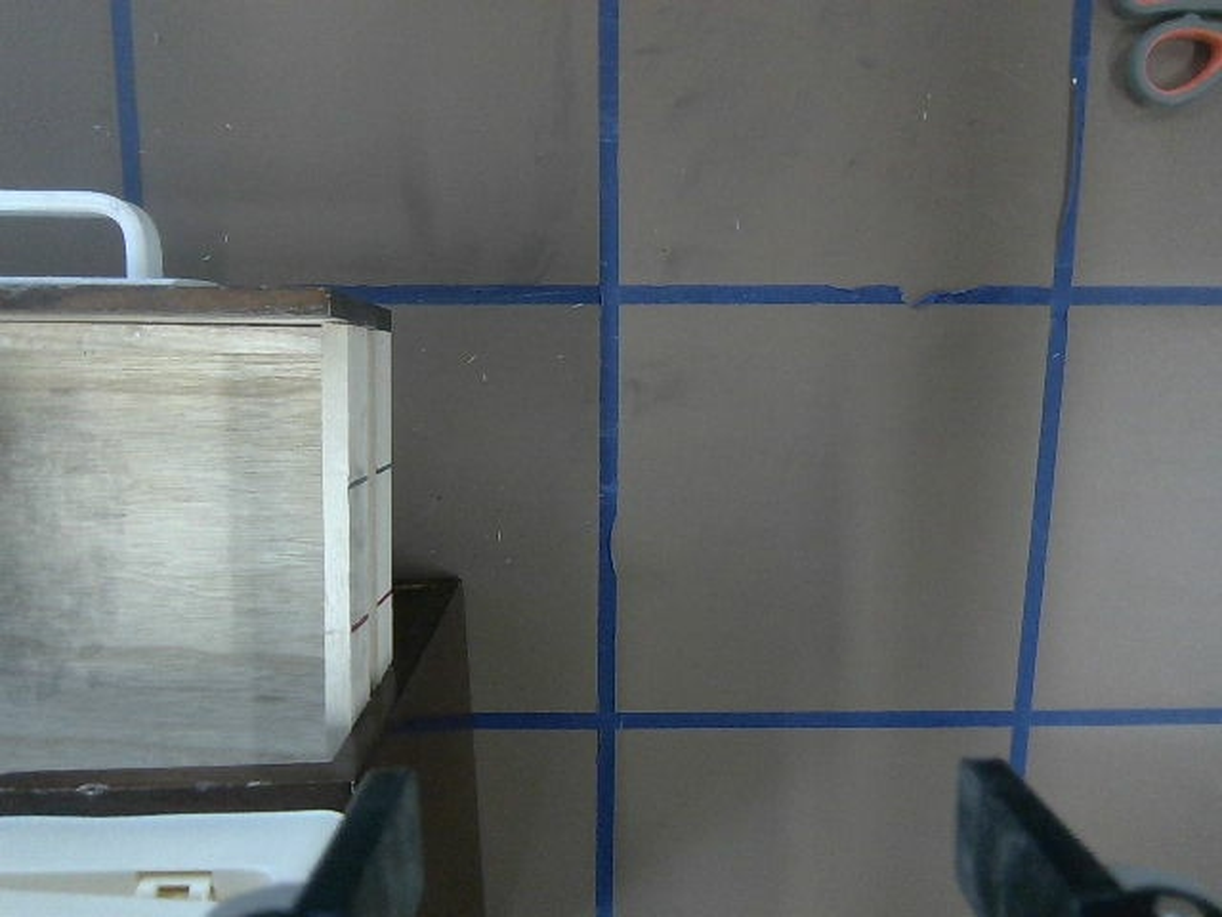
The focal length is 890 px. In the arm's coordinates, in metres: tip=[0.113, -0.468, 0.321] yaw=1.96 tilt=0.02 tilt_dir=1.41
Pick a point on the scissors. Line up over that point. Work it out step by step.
Scissors: pixel (1148, 90)
Where the gripper would land: (632, 501)
Error right in the image ≈ 0.260 m
Error up in the image ≈ 0.202 m
Image right, in the arm's axes = (cos(yaw), sin(yaw)) = (cos(1.96), sin(1.96)) = (-0.379, 0.925)
Image up, in the arm's axes = (-sin(yaw), cos(yaw)) = (-0.925, -0.379)
Move = error right × image right + error up × image up = 0.260 × (-0.379, 0.925) + 0.202 × (-0.925, -0.379) = (-0.285, 0.164) m
Target = tip + move = (0.113, -0.468) + (-0.285, 0.164) = (-0.172, -0.304) m
Length of the move = √((-0.285)² + 0.164²) = 0.329 m
Already lined up (within 0.02 m)? 0.329 ≥ 0.02, so no
